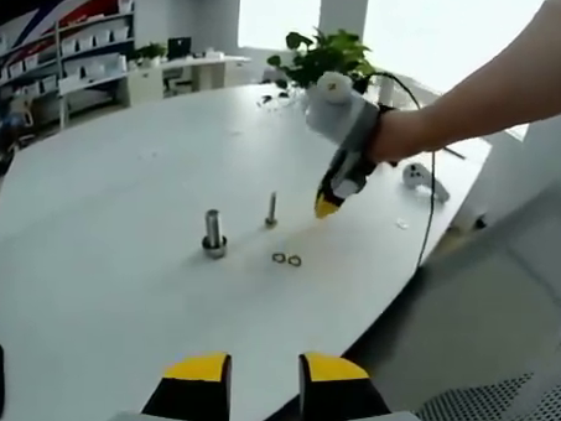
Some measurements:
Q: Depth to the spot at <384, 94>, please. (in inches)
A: 43.1
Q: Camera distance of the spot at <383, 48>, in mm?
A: 2291
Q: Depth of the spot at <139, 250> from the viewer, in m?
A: 0.343
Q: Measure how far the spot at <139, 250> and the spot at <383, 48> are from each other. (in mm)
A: 2980
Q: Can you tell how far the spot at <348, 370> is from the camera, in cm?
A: 8.1
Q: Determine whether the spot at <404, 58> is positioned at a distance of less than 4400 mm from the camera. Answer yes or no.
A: Yes
